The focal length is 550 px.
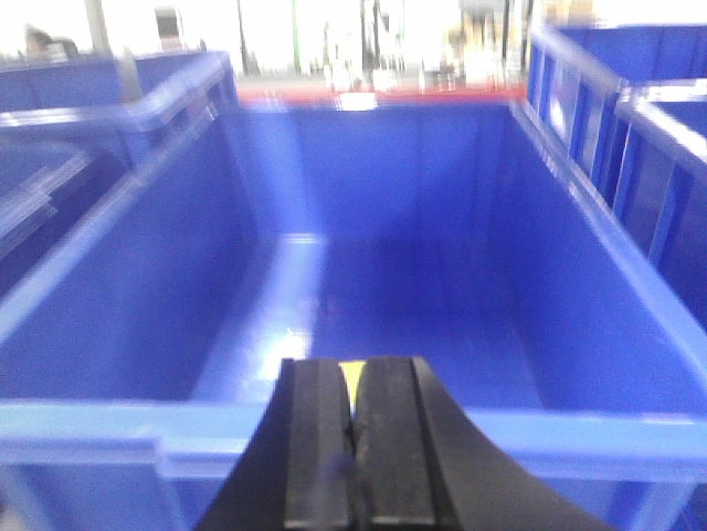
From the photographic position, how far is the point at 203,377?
1.562 feet

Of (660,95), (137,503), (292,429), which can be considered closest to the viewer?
(292,429)

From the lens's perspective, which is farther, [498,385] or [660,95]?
[660,95]

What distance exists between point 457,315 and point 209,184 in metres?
0.289

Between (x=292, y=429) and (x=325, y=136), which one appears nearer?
(x=292, y=429)

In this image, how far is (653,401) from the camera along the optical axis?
10.77 inches

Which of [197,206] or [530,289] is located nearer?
[530,289]

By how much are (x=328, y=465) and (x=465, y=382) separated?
1.317 ft

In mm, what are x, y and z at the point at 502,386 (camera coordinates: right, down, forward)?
(123, 115, 455)

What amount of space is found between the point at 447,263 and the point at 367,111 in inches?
7.75

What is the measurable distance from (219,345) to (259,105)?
0.282m

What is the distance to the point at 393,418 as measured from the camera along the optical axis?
0.302 feet

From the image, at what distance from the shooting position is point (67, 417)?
226mm

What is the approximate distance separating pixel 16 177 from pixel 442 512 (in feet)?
1.884

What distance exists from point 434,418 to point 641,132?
0.564 m

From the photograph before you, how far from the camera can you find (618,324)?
31.6cm

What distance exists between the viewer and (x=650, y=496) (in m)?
0.223

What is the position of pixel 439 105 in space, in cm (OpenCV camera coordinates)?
(9.7, -16.0, 61.5)

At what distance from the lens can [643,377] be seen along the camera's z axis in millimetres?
284

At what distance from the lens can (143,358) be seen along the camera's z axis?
40.9 cm

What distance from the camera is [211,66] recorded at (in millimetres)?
696

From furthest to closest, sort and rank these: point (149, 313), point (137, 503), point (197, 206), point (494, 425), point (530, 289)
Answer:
point (197, 206)
point (530, 289)
point (149, 313)
point (137, 503)
point (494, 425)

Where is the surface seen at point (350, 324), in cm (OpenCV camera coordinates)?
(-0.2, 7.6, 53.6)
